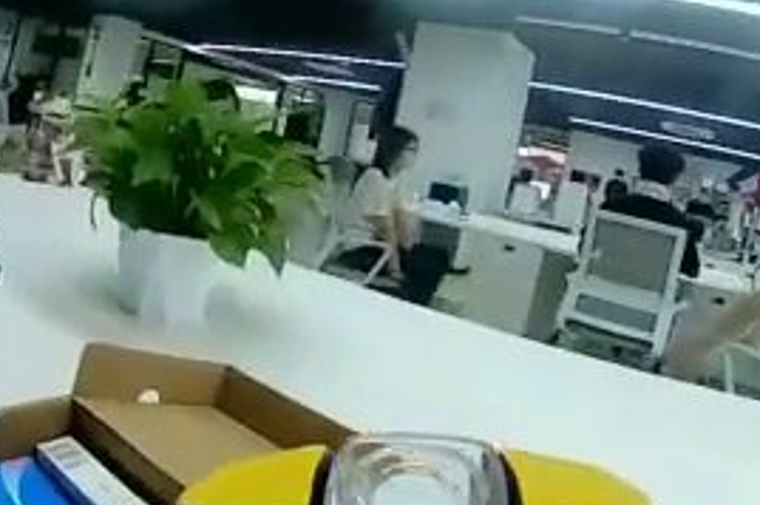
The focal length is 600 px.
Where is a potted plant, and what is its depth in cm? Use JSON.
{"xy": [197, 185], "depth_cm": 75.0}
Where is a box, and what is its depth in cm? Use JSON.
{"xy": [160, 418], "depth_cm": 38.4}
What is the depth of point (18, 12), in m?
4.644
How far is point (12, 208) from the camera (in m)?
1.224
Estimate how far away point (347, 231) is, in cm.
346.1
